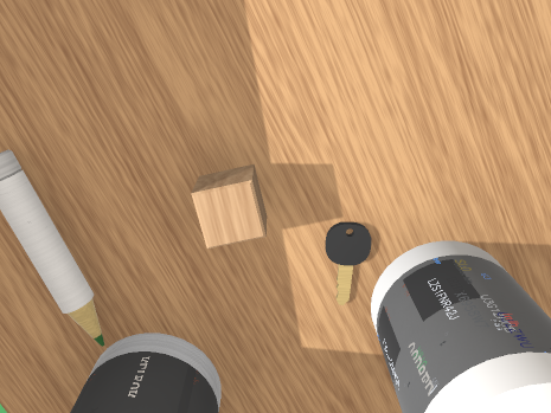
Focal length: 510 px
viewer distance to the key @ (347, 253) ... 24.0 cm.
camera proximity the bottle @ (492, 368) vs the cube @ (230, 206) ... The bottle.
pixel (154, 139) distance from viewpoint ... 22.3 cm.
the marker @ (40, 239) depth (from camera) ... 22.4 cm.
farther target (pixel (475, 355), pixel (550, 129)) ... Pixel (550, 129).
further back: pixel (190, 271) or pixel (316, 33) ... Pixel (190, 271).
